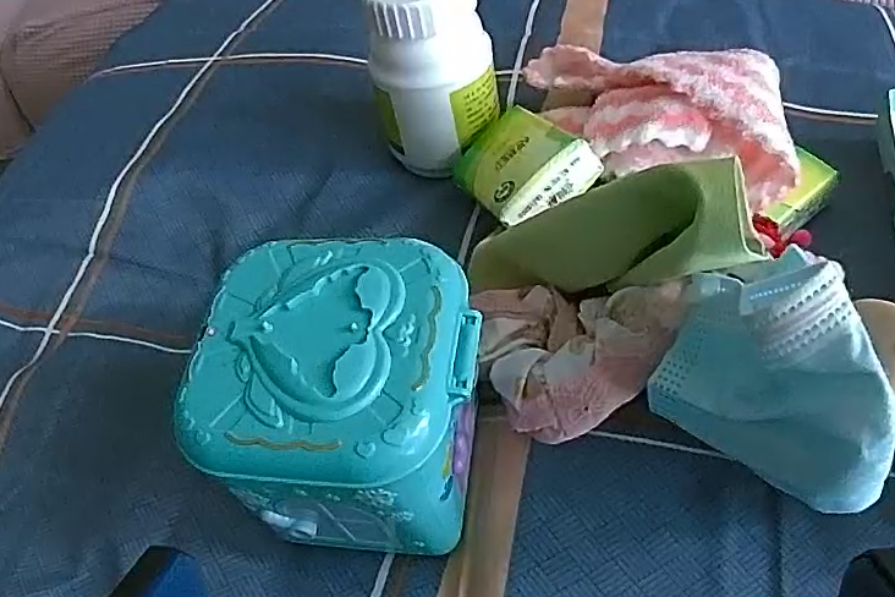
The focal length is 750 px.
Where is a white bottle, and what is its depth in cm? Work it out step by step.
Location: (435, 85)
Opposite edges: (371, 78), (492, 54)
Span in the image = sqrt((492 - 371)**2 + (78 - 54)**2) = 123 px
True span ~ 5.6 cm
Depth = focal length * true span / span in the image = 750 * 5.6 / 123 = 34.1 cm
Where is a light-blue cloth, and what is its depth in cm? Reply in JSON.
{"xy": [775, 377], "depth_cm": 19.3}
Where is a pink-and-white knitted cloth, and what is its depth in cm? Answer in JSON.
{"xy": [687, 102], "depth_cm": 30.7}
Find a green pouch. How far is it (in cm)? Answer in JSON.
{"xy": [646, 229], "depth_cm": 23.8}
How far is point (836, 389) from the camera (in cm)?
18.2
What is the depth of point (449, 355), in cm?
20.3
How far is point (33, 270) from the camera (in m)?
0.338
